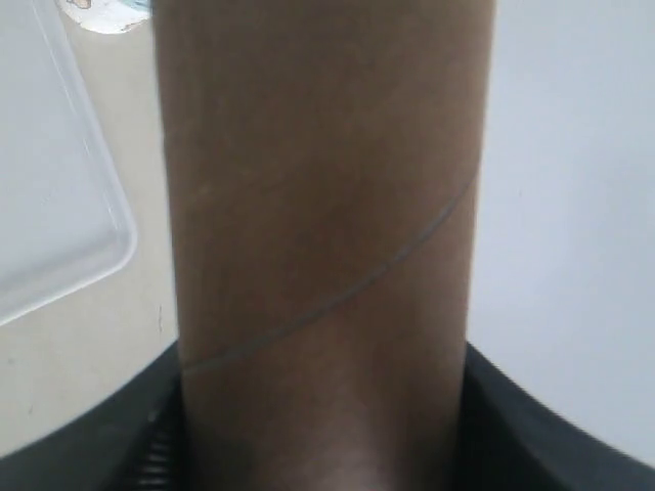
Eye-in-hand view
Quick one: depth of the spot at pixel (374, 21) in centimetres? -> 6.3
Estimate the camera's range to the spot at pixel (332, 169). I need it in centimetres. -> 6.6
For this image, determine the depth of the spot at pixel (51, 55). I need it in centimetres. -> 38.9
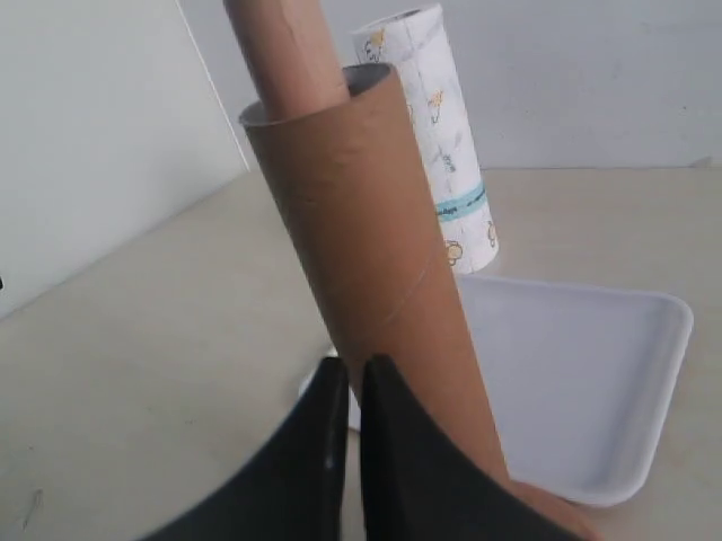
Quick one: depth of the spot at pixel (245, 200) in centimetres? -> 101.4
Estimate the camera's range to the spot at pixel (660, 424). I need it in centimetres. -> 32.7
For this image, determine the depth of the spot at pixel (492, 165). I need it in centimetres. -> 76.4
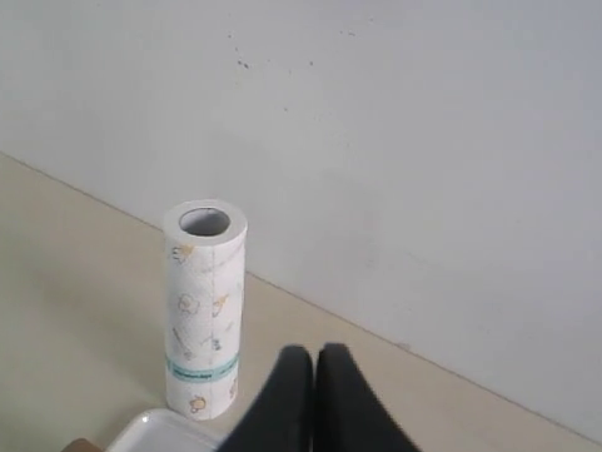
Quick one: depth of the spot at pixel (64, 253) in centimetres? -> 93.0
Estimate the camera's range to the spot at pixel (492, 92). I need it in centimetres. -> 60.5
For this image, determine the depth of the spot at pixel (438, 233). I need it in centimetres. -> 71.5
